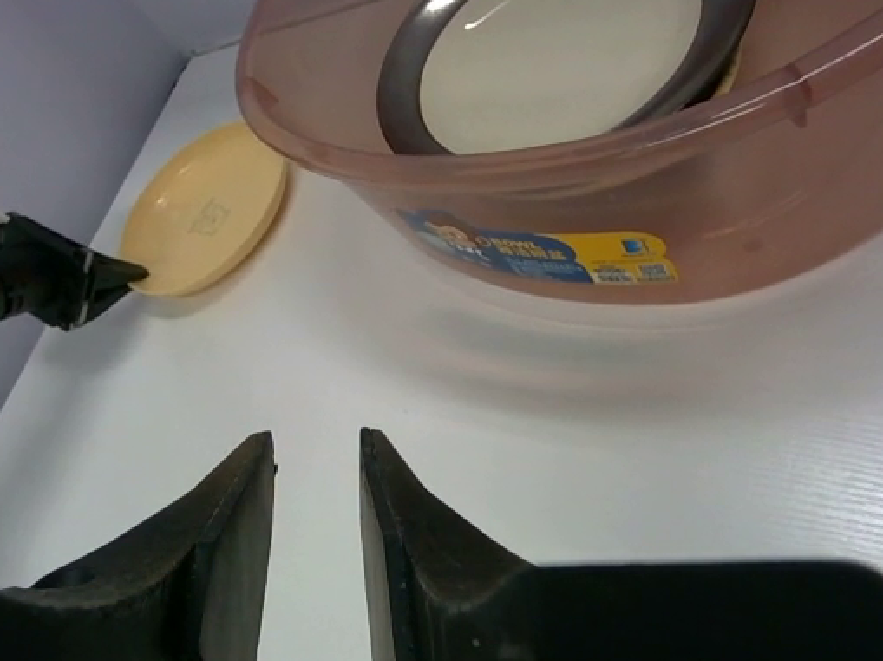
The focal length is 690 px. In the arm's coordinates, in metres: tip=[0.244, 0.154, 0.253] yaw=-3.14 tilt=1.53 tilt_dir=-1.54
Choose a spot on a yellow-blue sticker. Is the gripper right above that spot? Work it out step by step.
Yellow-blue sticker: at (627, 257)
Where the gripper would land: (618, 653)
Offset right in the picture ≈ 0.061 m
Offset up in the picture ≈ 0.148 m
Picture right, in the arm's axes = (cos(yaw), sin(yaw)) = (cos(-3.14), sin(-3.14)) = (-1.000, -0.002)
Picture up, in the arm's axes = (-sin(yaw), cos(yaw)) = (0.002, -1.000)
Move = offset right × picture right + offset up × picture up = 0.061 × (-1.000, -0.002) + 0.148 × (0.002, -1.000) = (-0.061, -0.148) m
Target = tip + move = (0.244, 0.154) + (-0.061, -0.148) = (0.183, 0.006) m
Length of the move = √((-0.061)² + (-0.148)²) = 0.160 m
Lined up (within 0.02 m)? 0.160 ≥ 0.02, so no
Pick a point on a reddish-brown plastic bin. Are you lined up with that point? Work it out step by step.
Reddish-brown plastic bin: at (755, 186)
Where the gripper would land: (618, 653)
Offset right in the picture ≈ 0.114 m
Offset up in the picture ≈ 0.132 m
Picture right, in the arm's axes = (cos(yaw), sin(yaw)) = (cos(-3.14), sin(-3.14)) = (-1.000, -0.002)
Picture up, in the arm's axes = (-sin(yaw), cos(yaw)) = (0.002, -1.000)
Move = offset right × picture right + offset up × picture up = 0.114 × (-1.000, -0.002) + 0.132 × (0.002, -1.000) = (-0.114, -0.132) m
Target = tip + move = (0.244, 0.154) + (-0.114, -0.132) = (0.130, 0.022) m
Length of the move = √((-0.114)² + (-0.132)²) = 0.174 m
Lined up (within 0.02 m)? 0.174 ≥ 0.02, so no
